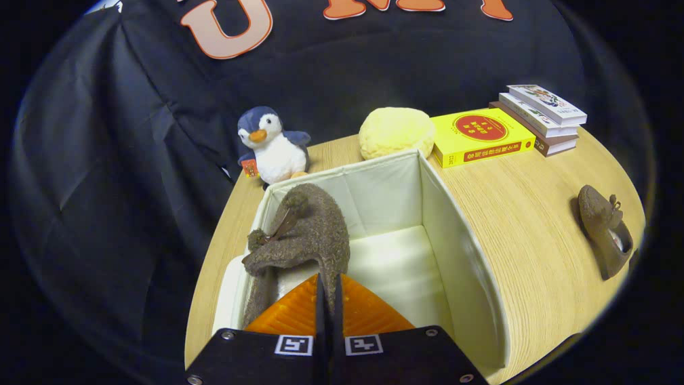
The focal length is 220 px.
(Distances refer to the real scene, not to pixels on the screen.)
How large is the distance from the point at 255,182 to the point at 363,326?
0.586m

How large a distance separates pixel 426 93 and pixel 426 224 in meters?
0.511

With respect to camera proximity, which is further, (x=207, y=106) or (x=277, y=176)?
(x=207, y=106)

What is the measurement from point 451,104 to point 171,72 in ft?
3.231

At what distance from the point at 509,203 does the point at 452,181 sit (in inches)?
4.96

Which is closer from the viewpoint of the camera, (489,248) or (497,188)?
(489,248)

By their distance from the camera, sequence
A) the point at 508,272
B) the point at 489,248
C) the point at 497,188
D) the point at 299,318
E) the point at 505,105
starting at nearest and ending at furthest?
the point at 299,318
the point at 508,272
the point at 489,248
the point at 497,188
the point at 505,105

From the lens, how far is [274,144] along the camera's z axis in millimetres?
467

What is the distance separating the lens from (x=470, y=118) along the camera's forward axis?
0.478 metres

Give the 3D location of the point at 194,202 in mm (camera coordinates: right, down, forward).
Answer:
(-583, 49, 747)

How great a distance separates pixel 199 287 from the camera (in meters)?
0.366

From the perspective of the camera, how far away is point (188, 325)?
0.956 feet

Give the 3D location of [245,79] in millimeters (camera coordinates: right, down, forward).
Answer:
(-302, -411, 573)

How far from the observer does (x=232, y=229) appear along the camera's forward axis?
479mm

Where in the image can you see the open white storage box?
(466,259)

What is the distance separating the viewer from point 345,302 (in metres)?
0.105

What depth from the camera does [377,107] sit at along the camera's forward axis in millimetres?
639

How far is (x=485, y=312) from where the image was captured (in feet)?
0.376
